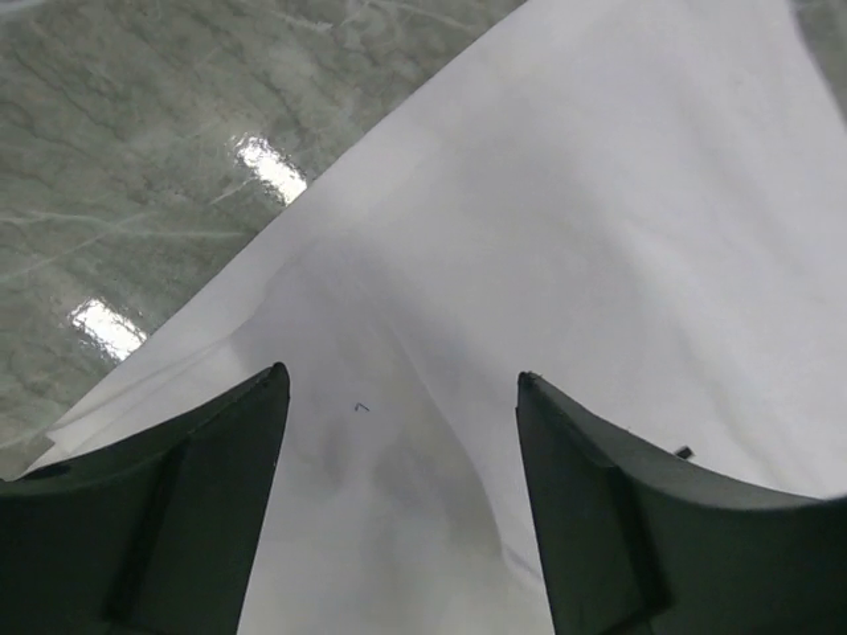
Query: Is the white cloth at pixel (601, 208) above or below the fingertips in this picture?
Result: Above.
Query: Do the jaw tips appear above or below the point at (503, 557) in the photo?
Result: Above.
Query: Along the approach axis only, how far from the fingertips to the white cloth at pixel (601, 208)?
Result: ~9.5 cm.
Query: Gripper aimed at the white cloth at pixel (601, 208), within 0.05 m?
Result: Nope.
